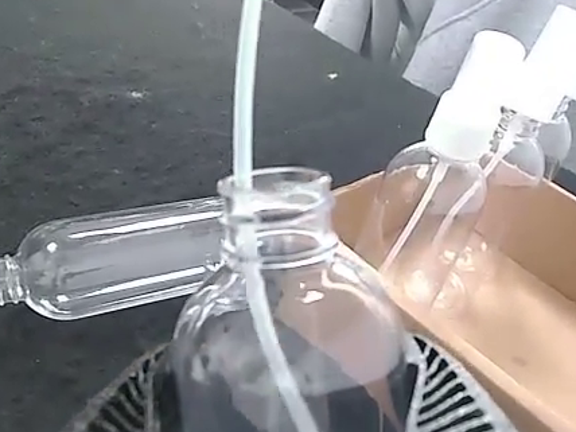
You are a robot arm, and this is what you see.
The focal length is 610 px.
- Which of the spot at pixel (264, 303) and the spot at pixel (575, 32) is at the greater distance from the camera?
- the spot at pixel (575, 32)
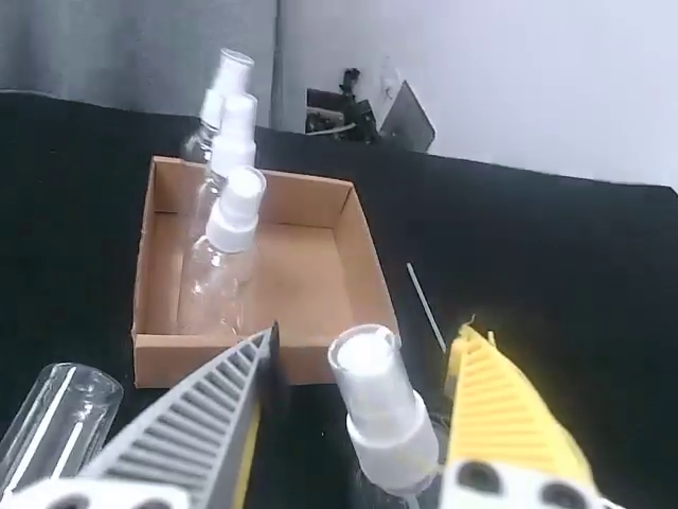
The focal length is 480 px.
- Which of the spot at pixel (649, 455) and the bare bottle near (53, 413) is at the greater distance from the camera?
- the spot at pixel (649, 455)
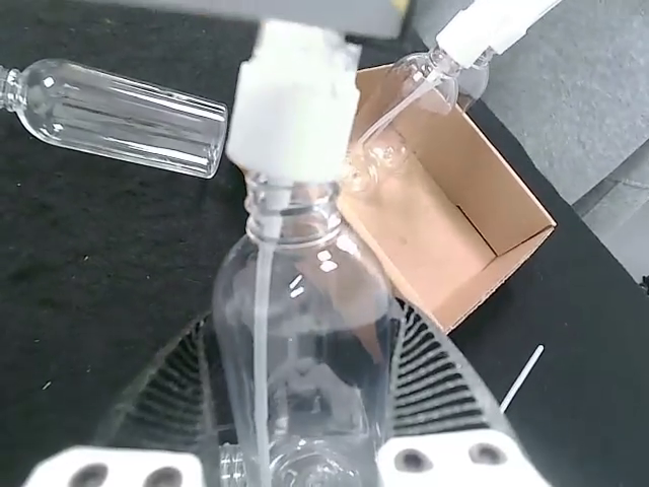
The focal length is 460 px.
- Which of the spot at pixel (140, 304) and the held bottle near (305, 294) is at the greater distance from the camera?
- the spot at pixel (140, 304)
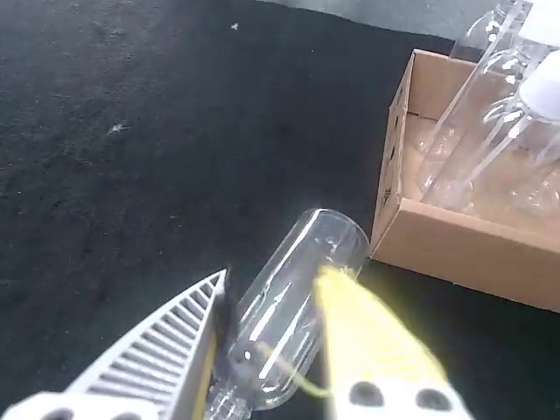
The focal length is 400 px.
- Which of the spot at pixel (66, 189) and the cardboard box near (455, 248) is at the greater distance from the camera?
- the spot at pixel (66, 189)
